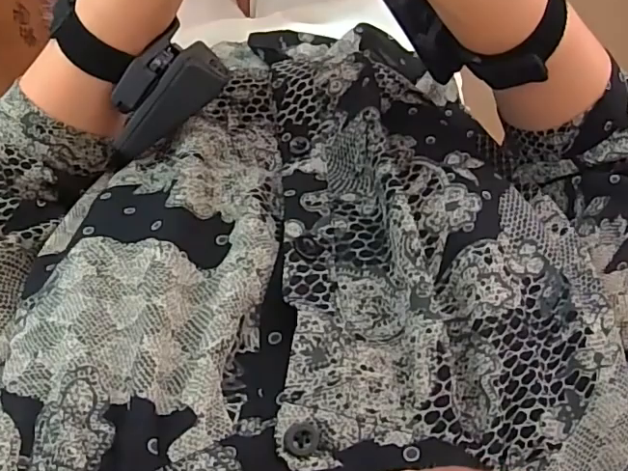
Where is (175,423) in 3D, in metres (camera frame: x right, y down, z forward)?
(-0.044, 0.067, 0.198)

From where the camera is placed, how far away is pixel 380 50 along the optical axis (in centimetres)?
43.7

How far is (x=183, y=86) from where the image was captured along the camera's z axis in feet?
0.947

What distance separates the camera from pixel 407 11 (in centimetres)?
29.1

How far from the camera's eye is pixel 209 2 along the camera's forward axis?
0.519 m

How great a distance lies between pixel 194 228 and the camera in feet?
0.864

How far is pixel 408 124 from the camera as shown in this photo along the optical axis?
0.322 meters

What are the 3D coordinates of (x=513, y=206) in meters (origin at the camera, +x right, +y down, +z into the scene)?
(0.098, -0.009, 0.278)

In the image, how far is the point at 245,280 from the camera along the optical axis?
0.238m

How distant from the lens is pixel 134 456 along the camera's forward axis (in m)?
0.190

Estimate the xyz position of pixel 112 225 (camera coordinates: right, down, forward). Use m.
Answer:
(-0.092, -0.004, 0.263)

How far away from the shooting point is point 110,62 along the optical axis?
28.2 cm
